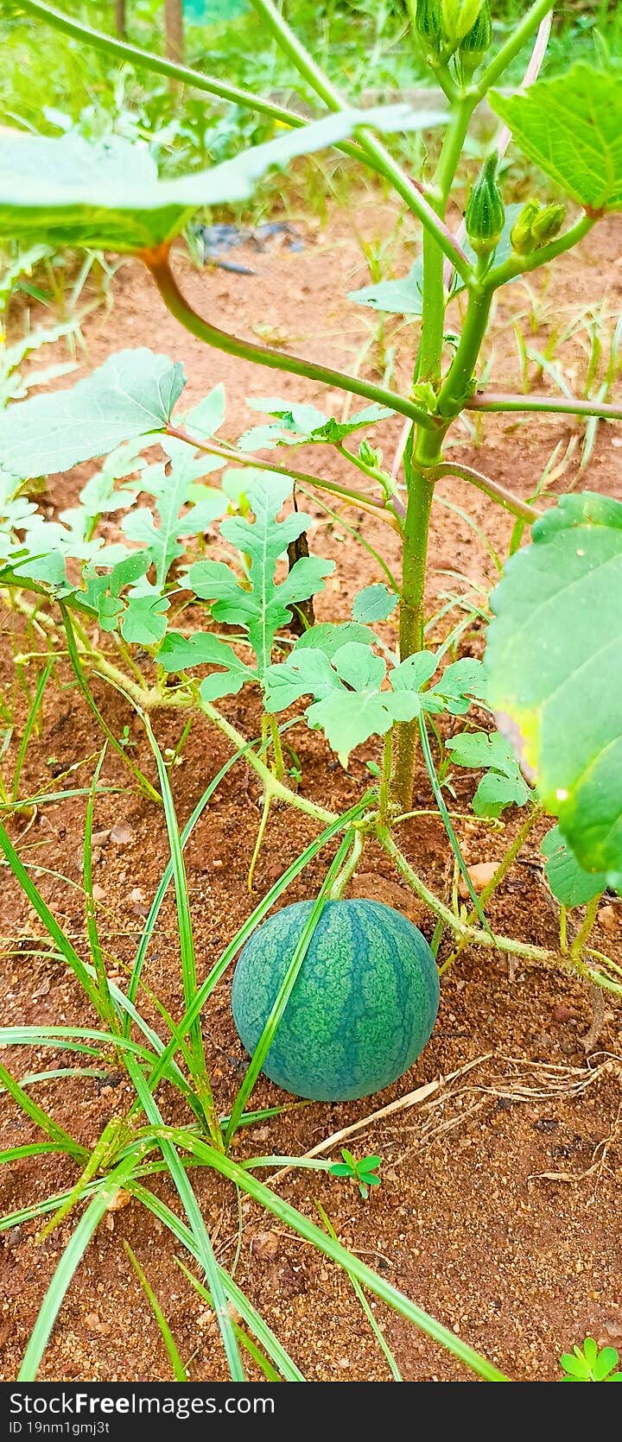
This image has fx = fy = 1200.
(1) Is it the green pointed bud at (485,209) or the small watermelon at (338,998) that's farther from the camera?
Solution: the small watermelon
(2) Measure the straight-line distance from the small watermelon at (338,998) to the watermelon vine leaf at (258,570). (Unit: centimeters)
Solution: 25.9 centimeters
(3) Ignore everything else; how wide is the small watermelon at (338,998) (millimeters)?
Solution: 117 millimeters
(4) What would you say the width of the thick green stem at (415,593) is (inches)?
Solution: 0.5 inches
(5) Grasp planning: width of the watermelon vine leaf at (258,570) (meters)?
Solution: 0.078 meters
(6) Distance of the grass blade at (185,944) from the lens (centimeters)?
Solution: 65.7 centimeters
